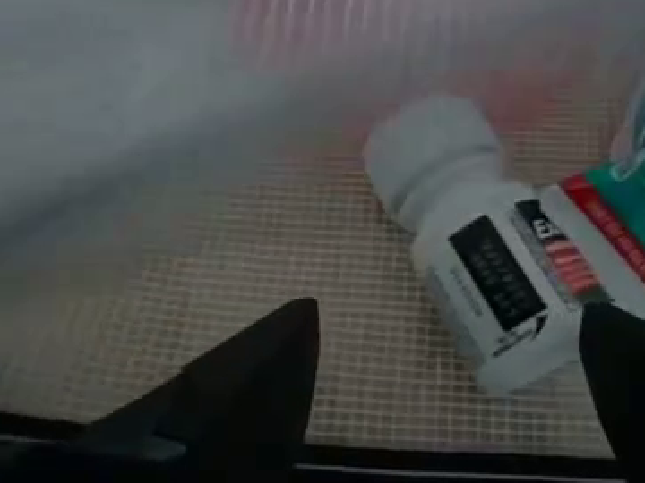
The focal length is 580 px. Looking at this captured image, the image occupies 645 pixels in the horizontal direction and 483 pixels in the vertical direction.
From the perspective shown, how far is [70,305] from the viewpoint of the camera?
0.557ft

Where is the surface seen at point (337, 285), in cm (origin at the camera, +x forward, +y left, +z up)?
(15.9, -0.5, -1.2)

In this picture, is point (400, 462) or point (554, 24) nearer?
point (400, 462)

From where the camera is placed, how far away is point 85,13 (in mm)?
212

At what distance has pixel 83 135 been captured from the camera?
0.623 feet

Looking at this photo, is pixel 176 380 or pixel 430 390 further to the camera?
pixel 430 390

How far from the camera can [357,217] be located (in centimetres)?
16.7

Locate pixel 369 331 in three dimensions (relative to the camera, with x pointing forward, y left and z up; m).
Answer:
(0.152, -0.013, -0.024)

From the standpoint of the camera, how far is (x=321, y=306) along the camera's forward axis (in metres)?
0.157

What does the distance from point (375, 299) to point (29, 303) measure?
95mm

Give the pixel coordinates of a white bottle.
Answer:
(475, 247)

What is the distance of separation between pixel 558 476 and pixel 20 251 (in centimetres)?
15.6

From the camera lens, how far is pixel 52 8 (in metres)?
0.215

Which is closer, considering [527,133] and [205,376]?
[205,376]

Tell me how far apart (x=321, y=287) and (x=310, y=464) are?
0.147 feet

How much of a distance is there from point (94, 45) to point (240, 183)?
0.255 ft

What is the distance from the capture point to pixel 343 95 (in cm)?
18.5

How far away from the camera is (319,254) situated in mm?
163
